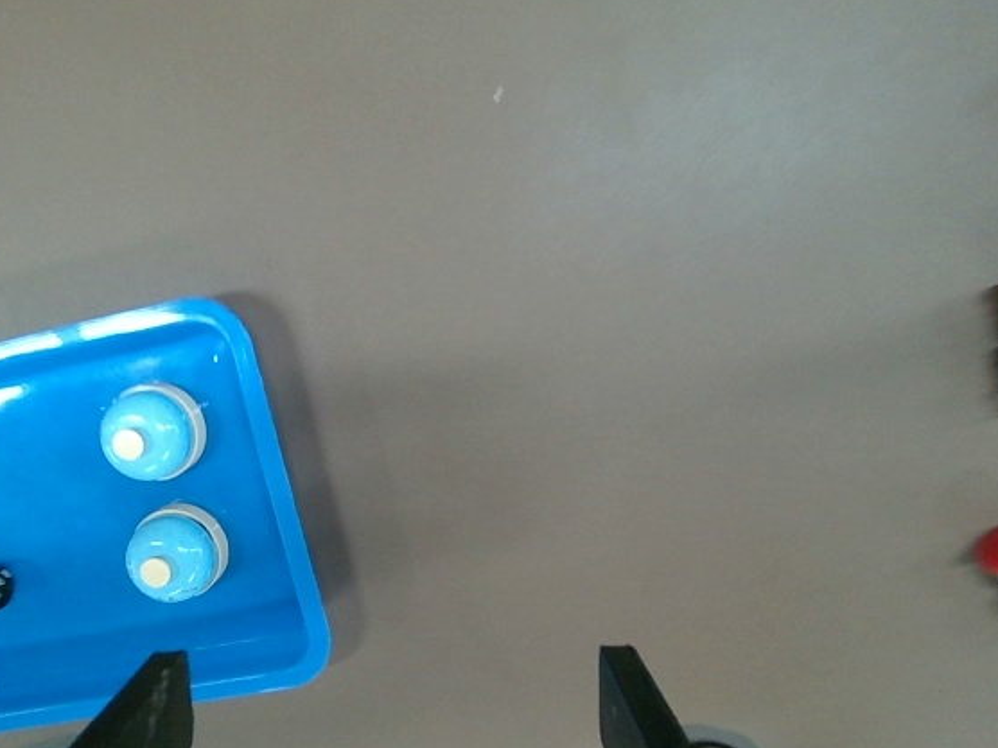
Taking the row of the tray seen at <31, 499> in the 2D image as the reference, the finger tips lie below it.
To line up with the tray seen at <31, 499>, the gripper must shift left.
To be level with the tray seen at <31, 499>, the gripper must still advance 13 inches.
